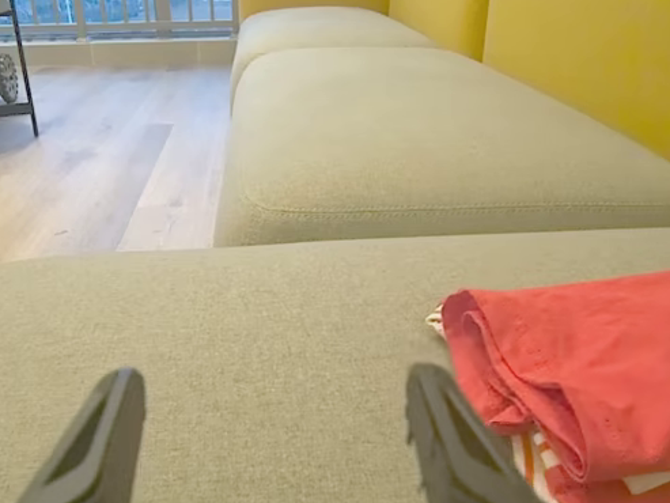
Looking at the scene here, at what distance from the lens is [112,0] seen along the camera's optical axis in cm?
380.0

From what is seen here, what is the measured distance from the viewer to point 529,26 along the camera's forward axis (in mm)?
1431

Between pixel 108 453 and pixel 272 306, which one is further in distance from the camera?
pixel 272 306

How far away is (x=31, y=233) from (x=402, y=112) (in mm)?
972

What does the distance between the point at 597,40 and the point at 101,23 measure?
3.350m

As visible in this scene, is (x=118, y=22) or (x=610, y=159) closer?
(x=610, y=159)

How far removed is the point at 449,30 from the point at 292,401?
5.877 feet

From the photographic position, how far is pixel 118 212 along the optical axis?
162.1 centimetres

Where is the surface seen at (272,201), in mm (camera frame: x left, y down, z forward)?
(69, -53, 727)

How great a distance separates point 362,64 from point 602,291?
1.084 meters

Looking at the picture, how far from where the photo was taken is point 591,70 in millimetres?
1163

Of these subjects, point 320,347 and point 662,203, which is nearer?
point 320,347

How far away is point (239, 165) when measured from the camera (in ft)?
2.835

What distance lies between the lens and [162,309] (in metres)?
0.411

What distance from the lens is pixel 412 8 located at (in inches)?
94.71

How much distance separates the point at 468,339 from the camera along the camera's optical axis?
0.340 metres

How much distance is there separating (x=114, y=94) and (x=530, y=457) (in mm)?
2972

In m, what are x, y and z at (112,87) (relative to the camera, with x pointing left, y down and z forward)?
(1.042, -0.764, 3.117)

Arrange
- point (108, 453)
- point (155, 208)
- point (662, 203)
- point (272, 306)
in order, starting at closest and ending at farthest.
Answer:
point (108, 453) < point (272, 306) < point (662, 203) < point (155, 208)

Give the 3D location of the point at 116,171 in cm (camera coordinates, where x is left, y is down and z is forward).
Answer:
(64.2, -23.3, 193.6)

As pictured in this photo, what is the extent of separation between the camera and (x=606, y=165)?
0.793 metres

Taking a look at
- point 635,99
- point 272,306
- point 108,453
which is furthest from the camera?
point 635,99

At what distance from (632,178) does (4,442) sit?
0.706m
